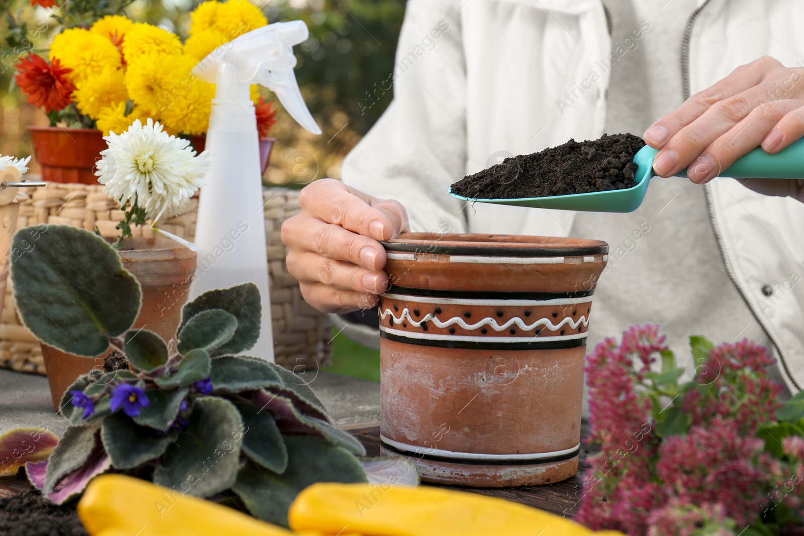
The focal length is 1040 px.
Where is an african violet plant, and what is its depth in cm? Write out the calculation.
Position in the image: (175, 390)
Edge pixels: (11, 274), (413, 479)
Apparent span = sqrt((413 - 11)**2 + (479 - 274)**2) = 451 px
Real span ~ 24.0 cm
Distance from the camera = focal length * real span / apparent span = 1040 * 24.0 / 451 = 55.3 cm
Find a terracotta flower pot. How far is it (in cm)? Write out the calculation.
Position in the image: (486, 356)
Edge pixels: (474, 484), (498, 235)
Apparent span = sqrt((498 - 474)**2 + (484 - 235)**2) = 250 px
Real span ~ 14.8 cm
Distance from the camera = focal length * real span / apparent span = 1040 * 14.8 / 250 = 61.6 cm
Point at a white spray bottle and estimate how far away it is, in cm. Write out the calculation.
Position in the image: (240, 163)
Edge pixels: (250, 353), (260, 28)
Apparent span = sqrt((260 - 250)**2 + (353 - 28)**2) = 325 px
Real span ~ 25.5 cm
Distance from the camera = focal length * real span / apparent span = 1040 * 25.5 / 325 = 81.6 cm
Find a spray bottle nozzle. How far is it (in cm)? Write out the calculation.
Position in the image: (261, 66)
Edge pixels: (214, 49), (320, 128)
Apparent span = sqrt((320 - 214)**2 + (128 - 49)**2) = 132 px
Real span ~ 10.5 cm
Distance from the camera = focal length * real span / apparent span = 1040 * 10.5 / 132 = 82.7 cm
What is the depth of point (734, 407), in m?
0.499
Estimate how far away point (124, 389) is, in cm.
53.9
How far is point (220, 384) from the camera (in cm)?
55.7
